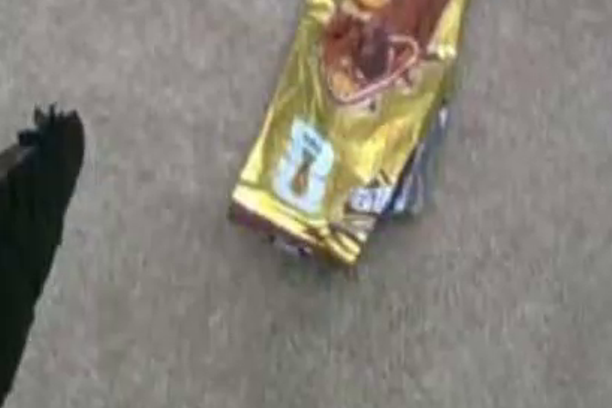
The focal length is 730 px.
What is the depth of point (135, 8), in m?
0.342
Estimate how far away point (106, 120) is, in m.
0.318
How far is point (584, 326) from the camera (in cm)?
29.6
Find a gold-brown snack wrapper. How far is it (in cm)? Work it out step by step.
Pixel: (371, 24)
Edges: (303, 1), (458, 53)
Size in the image = √((458 - 303)² + (53 - 1)²) = 163 px
Real size ≈ 7.3 cm
Distance = focal length × real size / size in the image = 730 × 7.3 / 163 = 32.7 cm
